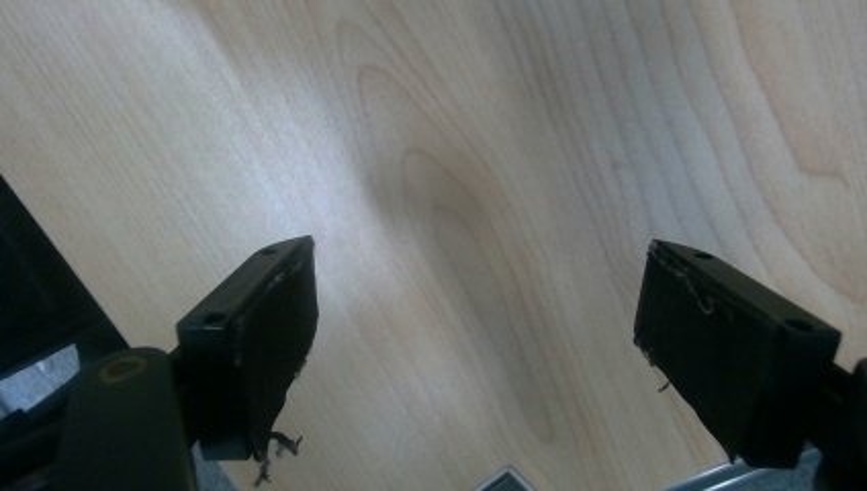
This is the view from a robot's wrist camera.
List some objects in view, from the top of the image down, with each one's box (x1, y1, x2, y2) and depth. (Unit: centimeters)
black plastic object: [0, 178, 127, 378]; 26.1 cm
black plastic object: [178, 237, 317, 460]; 8.4 cm
black plastic object: [634, 241, 840, 466]; 8.4 cm
black plastic object: [53, 348, 196, 491]; 6.6 cm

